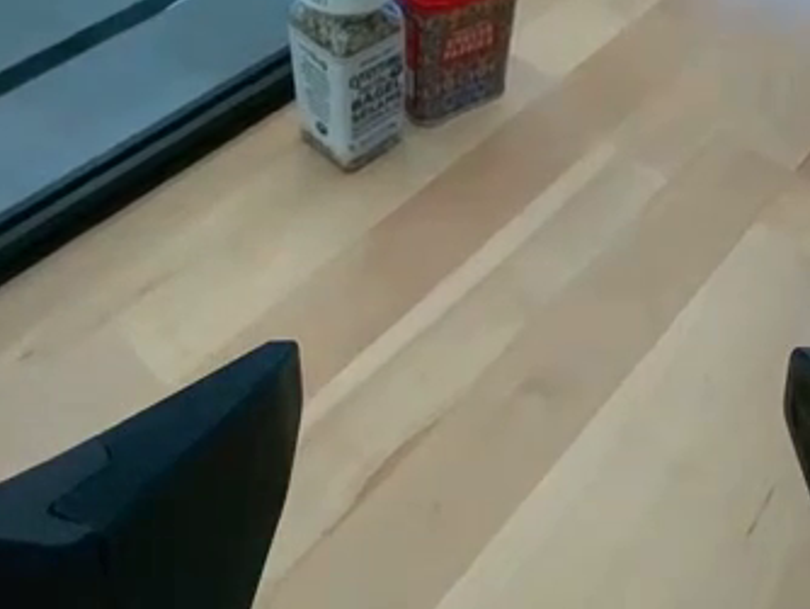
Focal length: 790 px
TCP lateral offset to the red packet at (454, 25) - left by 1.1cm
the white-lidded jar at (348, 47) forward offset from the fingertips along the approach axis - 27.1cm
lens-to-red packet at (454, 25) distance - 40.1cm
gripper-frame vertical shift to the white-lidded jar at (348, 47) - up by 1.8cm
